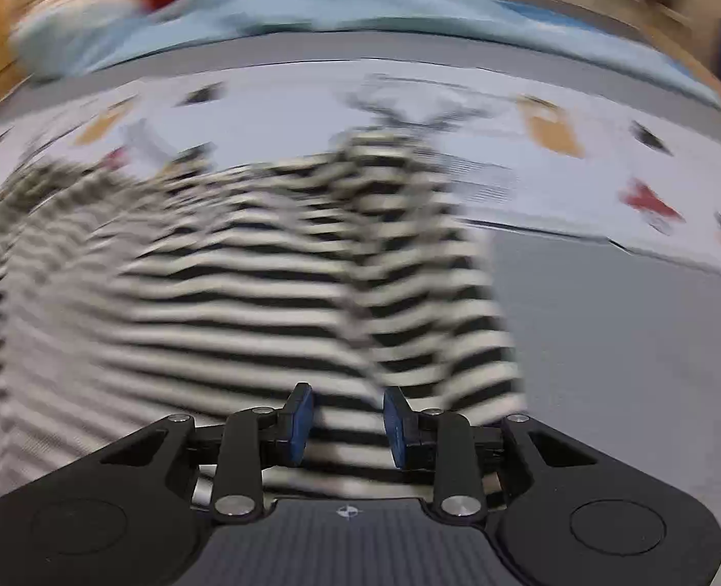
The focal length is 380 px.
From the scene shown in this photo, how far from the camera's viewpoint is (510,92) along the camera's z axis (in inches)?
16.53

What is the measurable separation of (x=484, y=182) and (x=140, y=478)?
32.6cm

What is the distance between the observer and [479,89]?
0.421 metres

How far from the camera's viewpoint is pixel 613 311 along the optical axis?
235 millimetres

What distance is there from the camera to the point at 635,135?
376mm

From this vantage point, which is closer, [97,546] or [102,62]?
[97,546]

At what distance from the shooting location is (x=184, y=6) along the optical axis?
620mm

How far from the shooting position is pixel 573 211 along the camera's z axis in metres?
0.292

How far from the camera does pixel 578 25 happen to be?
2.121 ft

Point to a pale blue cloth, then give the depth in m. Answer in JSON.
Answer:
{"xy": [352, 12], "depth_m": 0.557}

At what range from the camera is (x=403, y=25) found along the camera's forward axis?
0.549m

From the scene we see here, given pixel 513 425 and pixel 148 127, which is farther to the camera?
pixel 148 127

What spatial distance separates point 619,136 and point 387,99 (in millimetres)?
295

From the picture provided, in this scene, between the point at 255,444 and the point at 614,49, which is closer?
the point at 255,444

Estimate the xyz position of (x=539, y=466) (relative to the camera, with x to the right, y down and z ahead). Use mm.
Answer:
(35, 33, 64)

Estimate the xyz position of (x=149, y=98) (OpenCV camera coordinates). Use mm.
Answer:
(-326, -307, 478)

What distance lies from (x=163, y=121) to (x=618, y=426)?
0.573m

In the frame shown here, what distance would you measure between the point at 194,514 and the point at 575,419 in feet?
0.704
